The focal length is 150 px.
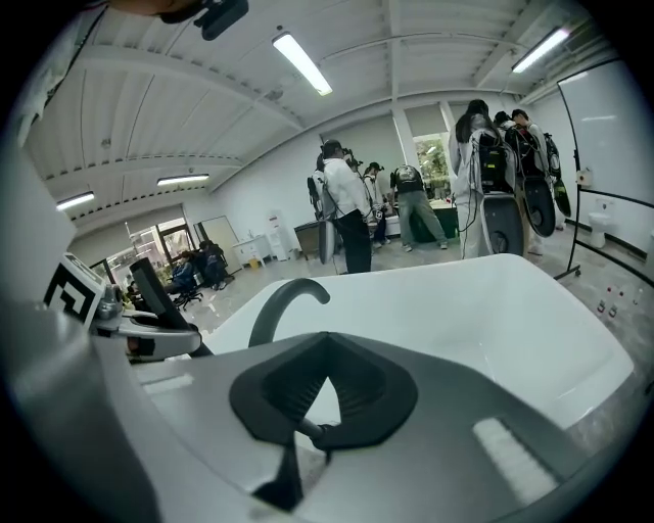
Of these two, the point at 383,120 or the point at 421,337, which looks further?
the point at 383,120

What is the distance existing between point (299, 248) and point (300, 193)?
50.92 inches

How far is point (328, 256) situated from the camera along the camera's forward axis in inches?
55.11

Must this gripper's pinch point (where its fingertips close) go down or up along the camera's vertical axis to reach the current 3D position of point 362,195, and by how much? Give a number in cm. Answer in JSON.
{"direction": "up", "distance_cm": 55.7}

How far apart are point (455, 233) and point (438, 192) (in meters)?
1.206

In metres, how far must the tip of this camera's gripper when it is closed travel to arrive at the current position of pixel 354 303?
0.717

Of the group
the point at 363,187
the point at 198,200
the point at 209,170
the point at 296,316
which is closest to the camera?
the point at 296,316

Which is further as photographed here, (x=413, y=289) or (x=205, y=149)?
(x=205, y=149)

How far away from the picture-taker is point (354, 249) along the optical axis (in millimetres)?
1372

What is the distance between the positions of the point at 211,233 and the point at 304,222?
2.657m

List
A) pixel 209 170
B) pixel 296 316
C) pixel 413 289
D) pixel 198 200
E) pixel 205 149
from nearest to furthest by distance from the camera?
pixel 413 289
pixel 296 316
pixel 205 149
pixel 209 170
pixel 198 200

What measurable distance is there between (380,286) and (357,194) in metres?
0.758

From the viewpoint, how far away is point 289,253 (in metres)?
3.617

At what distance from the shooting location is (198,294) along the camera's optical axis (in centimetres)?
277.1

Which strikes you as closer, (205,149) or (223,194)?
(205,149)

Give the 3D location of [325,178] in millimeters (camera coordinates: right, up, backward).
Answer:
(-31, 662, -1160)

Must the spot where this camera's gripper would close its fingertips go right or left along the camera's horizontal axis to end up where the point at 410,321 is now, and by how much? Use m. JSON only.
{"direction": "right", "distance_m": 0.422}

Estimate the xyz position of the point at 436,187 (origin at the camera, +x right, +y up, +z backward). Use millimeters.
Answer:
(2201, 1500, -2635)

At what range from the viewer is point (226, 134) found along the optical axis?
1.957 meters

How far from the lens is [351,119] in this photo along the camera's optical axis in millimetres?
2361

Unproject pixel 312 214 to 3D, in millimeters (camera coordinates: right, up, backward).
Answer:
(-379, 1028, -3327)

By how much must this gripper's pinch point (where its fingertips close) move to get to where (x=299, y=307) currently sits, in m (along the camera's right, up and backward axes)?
(-0.167, -0.229, -0.781)

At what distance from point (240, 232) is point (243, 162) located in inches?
75.12

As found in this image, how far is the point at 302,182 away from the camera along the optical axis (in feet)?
10.158

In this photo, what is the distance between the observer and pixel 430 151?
2.320 meters

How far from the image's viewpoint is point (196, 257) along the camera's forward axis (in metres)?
2.944

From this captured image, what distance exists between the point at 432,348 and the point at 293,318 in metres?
0.830
